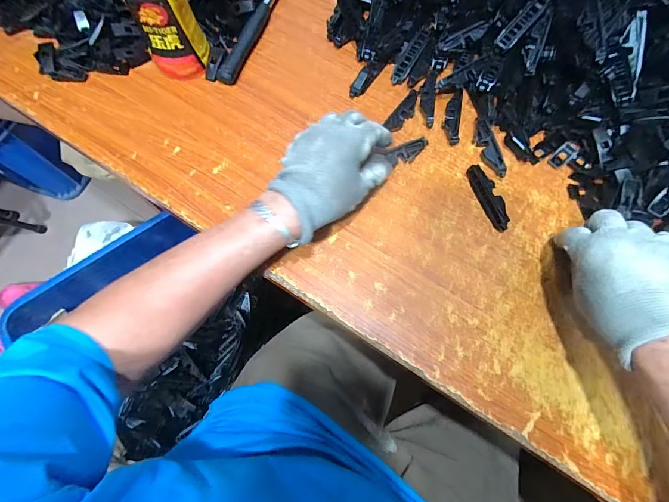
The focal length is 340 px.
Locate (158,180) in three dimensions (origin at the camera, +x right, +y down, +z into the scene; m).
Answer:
(-0.202, -0.081, 0.389)

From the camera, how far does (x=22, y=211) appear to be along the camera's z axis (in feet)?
3.507

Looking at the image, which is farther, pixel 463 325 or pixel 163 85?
pixel 163 85

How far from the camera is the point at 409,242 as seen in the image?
14.59 inches

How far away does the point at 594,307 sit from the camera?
11.12 inches

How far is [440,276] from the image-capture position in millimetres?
358

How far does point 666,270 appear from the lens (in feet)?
0.833

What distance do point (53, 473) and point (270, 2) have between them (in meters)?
0.556

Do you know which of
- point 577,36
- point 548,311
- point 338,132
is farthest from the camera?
point 577,36

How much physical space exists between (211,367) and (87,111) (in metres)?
0.487

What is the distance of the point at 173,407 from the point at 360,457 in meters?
0.452

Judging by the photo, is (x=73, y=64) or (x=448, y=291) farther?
(x=73, y=64)

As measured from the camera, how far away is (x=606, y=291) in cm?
27.4

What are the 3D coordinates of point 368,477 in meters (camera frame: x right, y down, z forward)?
(0.036, 0.237, 0.353)

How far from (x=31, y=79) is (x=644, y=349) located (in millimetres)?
708

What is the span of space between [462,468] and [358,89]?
0.490 m

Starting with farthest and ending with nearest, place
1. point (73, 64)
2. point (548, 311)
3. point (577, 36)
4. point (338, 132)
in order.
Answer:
point (73, 64) → point (577, 36) → point (548, 311) → point (338, 132)

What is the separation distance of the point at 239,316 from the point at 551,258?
0.565m

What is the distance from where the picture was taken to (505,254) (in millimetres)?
369

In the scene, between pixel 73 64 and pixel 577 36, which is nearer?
pixel 577 36

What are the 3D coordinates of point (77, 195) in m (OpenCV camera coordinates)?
(-0.804, -0.173, 1.056)

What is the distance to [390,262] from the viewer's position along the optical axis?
0.363m

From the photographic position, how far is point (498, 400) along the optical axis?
320 mm
